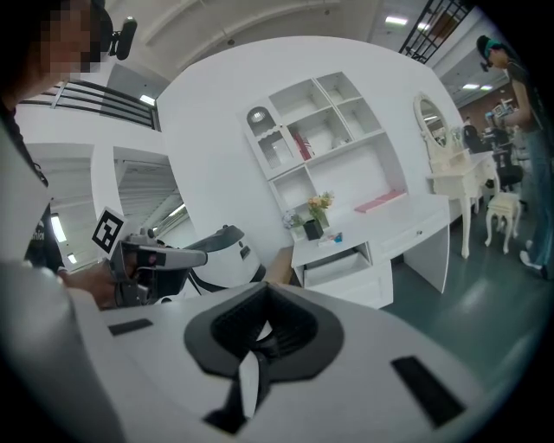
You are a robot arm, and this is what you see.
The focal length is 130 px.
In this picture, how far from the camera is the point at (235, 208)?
1.3 meters

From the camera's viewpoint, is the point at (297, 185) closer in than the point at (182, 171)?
Yep

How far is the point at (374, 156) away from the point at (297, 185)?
0.8 meters

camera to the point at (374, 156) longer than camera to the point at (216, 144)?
Nope

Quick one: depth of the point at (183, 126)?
1.3 meters

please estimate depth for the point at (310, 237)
0.9 meters

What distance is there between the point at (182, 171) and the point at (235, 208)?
0.9 meters

